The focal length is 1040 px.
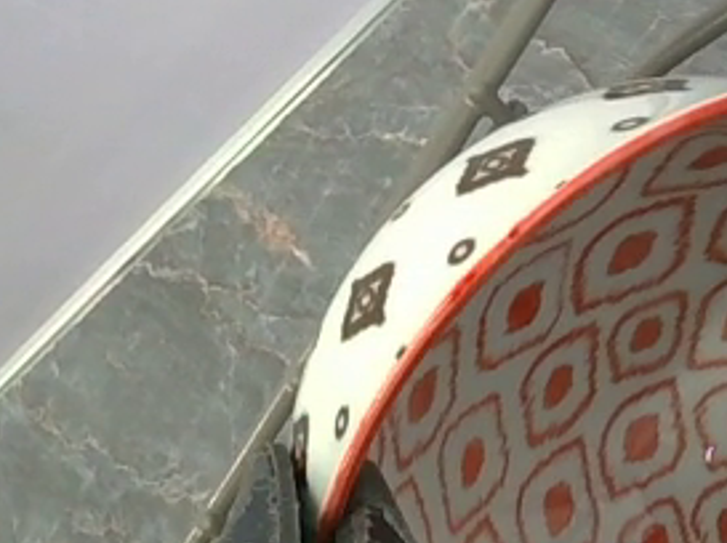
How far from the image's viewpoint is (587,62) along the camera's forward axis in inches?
12.37

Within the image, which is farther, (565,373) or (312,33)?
(312,33)

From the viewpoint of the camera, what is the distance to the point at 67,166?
46.0 cm

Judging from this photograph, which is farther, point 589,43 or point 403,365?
point 589,43

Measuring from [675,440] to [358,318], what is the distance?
0.079 m

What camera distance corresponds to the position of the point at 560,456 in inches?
6.91

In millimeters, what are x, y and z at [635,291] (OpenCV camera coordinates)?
(43, 3, 168)

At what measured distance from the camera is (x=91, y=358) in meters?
0.388

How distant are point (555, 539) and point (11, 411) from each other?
0.285 meters

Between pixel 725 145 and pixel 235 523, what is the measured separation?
0.088m

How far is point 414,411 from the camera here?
0.155 meters

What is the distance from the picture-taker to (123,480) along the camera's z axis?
0.344m

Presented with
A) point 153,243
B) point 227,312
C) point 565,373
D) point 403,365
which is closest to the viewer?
point 403,365

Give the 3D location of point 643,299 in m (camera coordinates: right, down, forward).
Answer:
(0.045, 0.005, 0.169)

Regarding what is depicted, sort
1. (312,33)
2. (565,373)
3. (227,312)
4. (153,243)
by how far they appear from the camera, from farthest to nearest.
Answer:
(312,33)
(153,243)
(227,312)
(565,373)

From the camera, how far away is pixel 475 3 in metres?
0.357

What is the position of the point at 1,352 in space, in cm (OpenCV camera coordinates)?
(-17.7, 4.0, 50.3)

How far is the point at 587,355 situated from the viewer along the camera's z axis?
17.1 cm

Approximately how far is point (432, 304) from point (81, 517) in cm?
26.8

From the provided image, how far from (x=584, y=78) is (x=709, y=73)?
0.038 meters

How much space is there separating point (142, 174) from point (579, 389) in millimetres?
337

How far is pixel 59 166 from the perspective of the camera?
0.459 meters
